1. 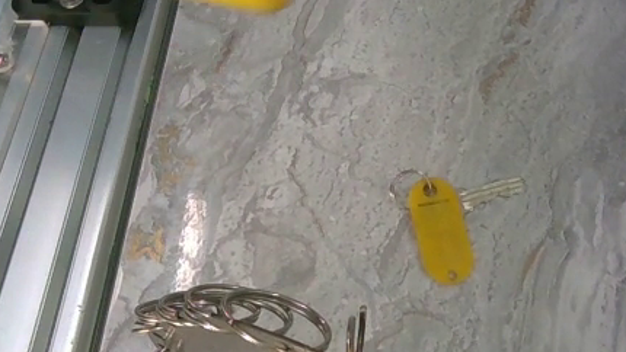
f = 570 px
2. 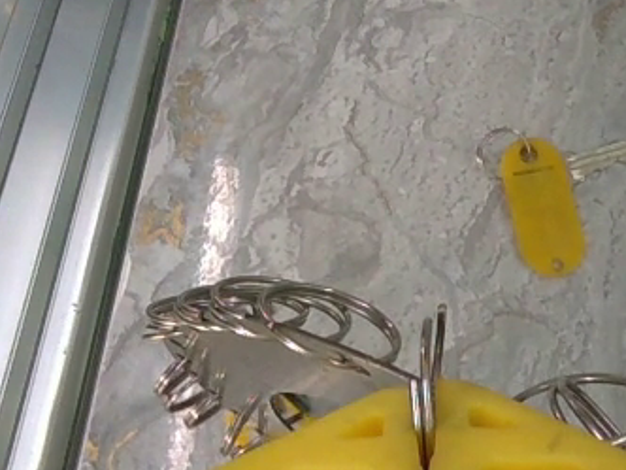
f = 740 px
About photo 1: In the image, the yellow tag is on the right.
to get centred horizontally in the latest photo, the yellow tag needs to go left.
